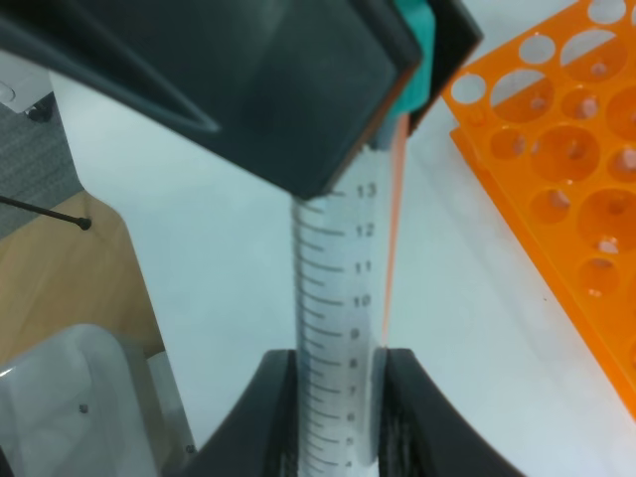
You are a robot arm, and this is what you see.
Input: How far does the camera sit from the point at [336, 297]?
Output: 9.6 centimeters
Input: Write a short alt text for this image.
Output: Clear graduated cylinder in a robotic gripper beside an orange rack on a white table.
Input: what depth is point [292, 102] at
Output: 7.3 centimeters
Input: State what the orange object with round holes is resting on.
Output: The orange object with round holes is on the white table.
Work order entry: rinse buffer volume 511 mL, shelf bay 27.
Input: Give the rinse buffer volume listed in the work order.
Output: The rinse buffer volume is 511 mL.
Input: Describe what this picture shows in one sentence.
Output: A close-up from a gripper's camera shows a clear graduated tube with numbered markings between dark jaws, above a white table with an orange rack full of round holes.
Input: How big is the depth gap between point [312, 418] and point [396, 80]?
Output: 3.7 centimeters
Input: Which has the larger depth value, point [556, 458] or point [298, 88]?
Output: Point [556, 458]
